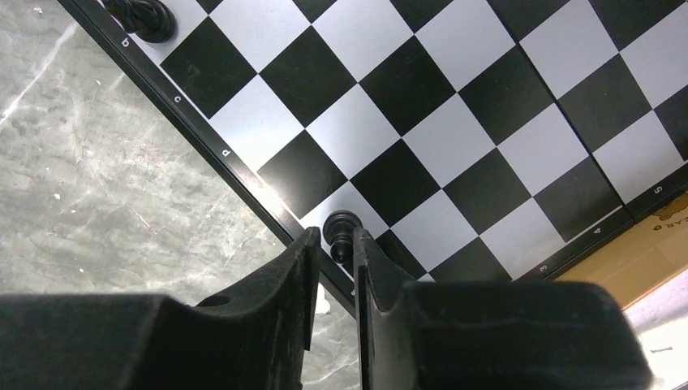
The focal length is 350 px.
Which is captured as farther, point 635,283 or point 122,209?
point 122,209

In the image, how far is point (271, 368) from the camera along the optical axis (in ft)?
0.231

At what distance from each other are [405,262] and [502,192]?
2.31 inches

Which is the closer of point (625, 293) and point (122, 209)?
point (625, 293)

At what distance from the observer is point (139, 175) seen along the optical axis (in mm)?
187

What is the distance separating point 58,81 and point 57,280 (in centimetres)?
11.4

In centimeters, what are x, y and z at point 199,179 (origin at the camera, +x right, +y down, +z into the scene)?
(-8.1, -0.7, 18.7)

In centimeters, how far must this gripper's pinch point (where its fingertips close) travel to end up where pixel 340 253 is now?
0.7

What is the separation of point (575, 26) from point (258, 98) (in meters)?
0.142

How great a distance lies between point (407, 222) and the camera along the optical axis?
0.174 metres

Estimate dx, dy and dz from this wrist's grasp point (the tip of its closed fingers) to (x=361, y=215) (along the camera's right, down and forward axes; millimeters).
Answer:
(11, -8, 24)

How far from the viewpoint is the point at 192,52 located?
0.155 meters

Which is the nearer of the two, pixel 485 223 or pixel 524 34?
pixel 524 34

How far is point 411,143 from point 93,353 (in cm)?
14.7

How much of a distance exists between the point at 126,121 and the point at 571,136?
0.219 m

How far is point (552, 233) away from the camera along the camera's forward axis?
0.175m

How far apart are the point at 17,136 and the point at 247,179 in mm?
128

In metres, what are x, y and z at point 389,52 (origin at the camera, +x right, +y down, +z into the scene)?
(0.017, -0.062, 0.154)

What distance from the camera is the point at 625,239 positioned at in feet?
0.564

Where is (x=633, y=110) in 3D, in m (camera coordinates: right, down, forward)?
(0.129, -0.038, 0.159)

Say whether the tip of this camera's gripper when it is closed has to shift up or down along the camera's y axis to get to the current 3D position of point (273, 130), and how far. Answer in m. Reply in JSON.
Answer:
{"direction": "up", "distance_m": 0.048}

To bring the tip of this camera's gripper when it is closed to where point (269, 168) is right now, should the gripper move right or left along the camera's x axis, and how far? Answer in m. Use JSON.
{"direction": "left", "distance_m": 0.033}

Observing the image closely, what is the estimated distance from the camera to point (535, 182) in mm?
168

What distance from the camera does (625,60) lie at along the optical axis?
0.503ft

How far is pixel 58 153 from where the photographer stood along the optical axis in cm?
18.4
